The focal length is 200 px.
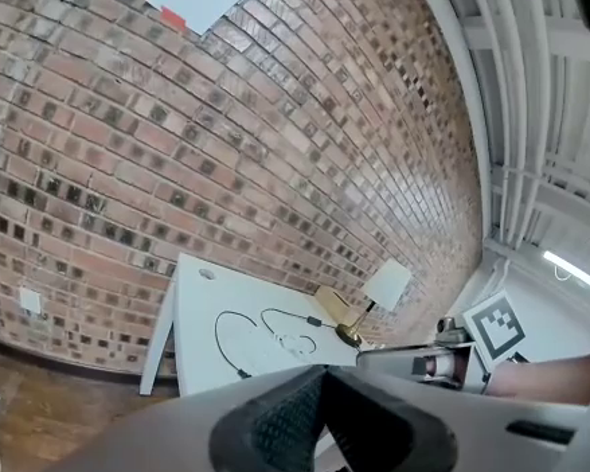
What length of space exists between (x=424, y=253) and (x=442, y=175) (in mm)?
645

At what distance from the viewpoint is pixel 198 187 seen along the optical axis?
618 mm

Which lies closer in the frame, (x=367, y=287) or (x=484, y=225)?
(x=367, y=287)

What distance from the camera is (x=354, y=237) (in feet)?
3.303

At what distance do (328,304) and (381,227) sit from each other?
1.707ft

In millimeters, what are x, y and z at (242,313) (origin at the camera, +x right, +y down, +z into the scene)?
(-152, 215, 539)

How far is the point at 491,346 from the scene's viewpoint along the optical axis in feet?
0.400

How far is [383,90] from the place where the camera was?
2.463 feet

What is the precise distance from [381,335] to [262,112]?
2004 millimetres

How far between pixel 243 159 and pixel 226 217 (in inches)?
7.80

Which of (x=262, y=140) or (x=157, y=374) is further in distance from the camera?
(x=157, y=374)

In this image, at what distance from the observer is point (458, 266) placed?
2.154m

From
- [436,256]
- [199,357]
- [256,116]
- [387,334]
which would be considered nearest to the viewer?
[199,357]

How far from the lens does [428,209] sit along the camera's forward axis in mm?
1236

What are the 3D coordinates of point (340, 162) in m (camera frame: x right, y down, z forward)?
(0.180, -0.306, 0.807)

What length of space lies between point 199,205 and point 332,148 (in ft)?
1.713

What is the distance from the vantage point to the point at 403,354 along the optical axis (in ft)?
0.559

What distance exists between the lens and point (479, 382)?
11.3 cm

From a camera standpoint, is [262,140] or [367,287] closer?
[262,140]

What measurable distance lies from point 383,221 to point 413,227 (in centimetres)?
34.8

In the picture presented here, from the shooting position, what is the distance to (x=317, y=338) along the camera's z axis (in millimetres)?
638

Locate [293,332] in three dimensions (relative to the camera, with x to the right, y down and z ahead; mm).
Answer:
(-10, 302, 590)

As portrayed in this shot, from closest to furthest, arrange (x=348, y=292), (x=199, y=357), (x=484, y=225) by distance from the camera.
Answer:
(x=199, y=357) < (x=348, y=292) < (x=484, y=225)
